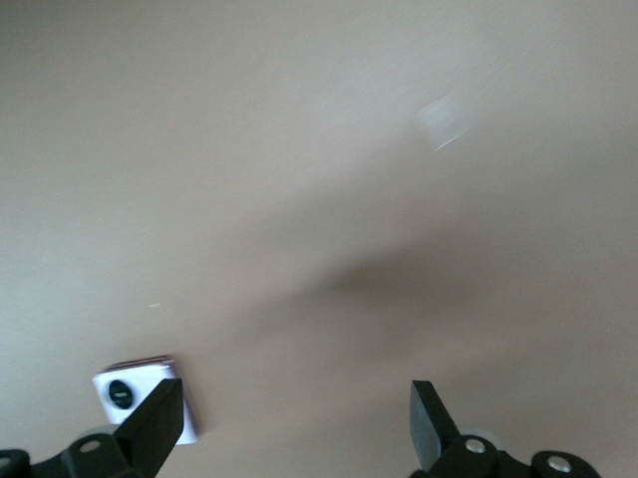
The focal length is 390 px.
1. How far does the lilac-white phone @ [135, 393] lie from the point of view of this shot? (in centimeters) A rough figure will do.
35
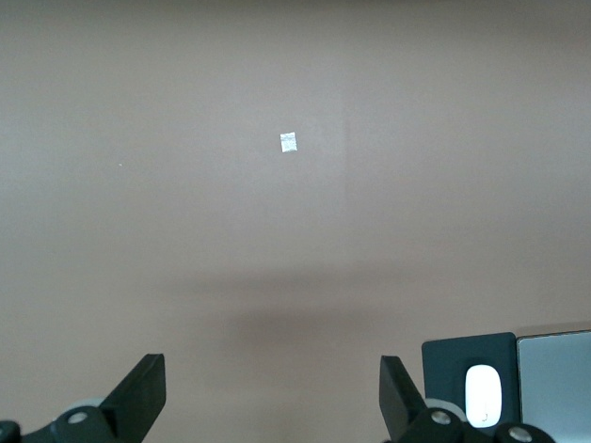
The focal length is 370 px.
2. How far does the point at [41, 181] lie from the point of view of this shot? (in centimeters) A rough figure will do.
60
